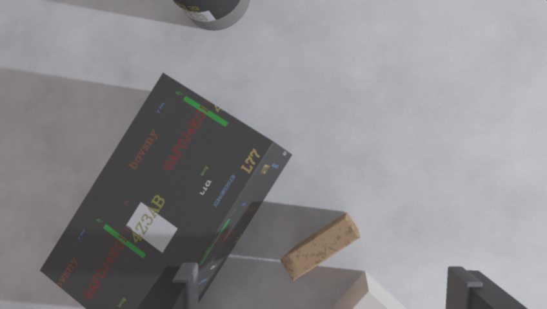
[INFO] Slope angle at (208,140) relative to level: 0 deg
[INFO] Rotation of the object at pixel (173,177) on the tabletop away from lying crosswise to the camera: 57 deg
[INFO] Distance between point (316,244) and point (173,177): 0.079 m
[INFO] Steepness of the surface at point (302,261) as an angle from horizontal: 0 deg
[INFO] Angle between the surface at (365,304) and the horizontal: 0 deg
